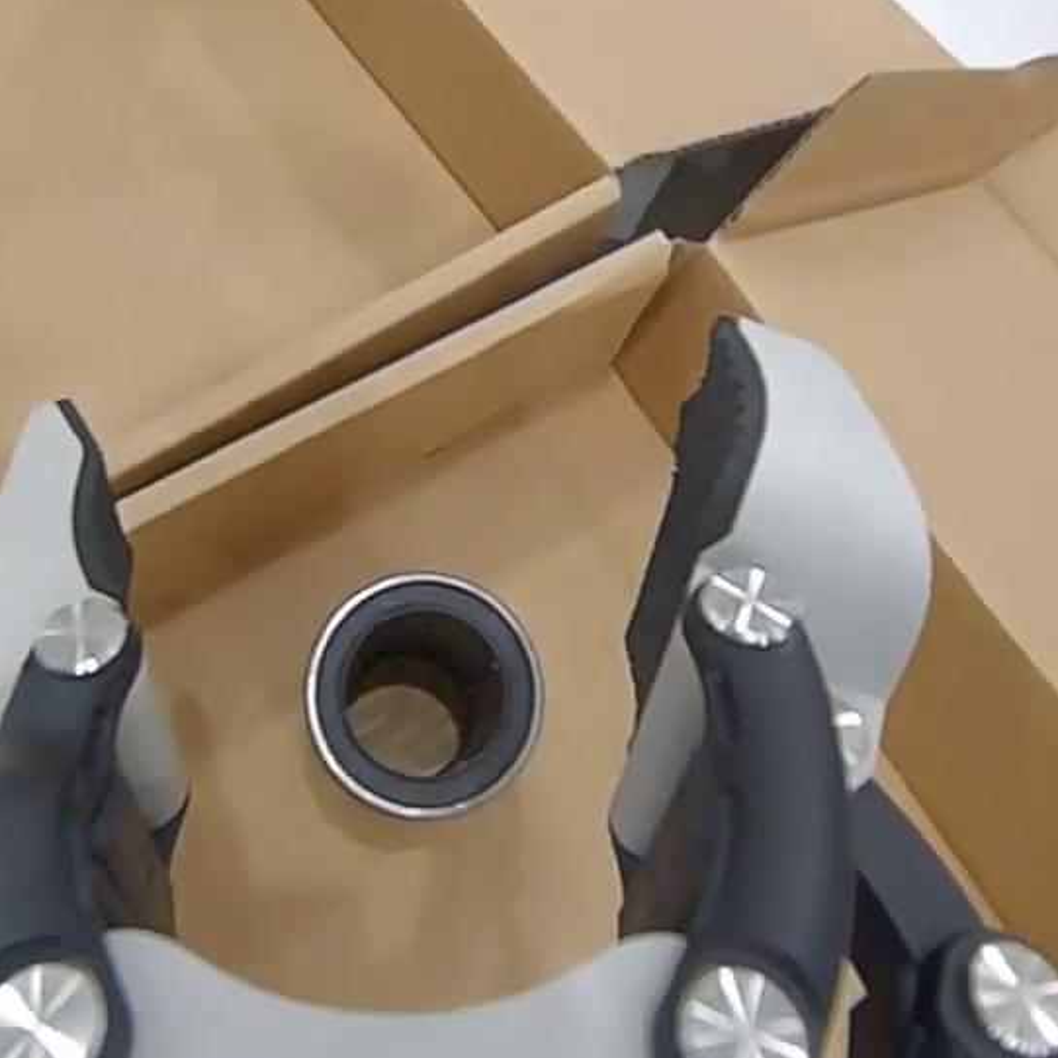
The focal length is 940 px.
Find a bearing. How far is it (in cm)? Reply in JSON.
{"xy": [421, 644], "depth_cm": 22.9}
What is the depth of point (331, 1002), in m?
0.235
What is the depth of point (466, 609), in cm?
20.9
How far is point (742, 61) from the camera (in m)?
0.340
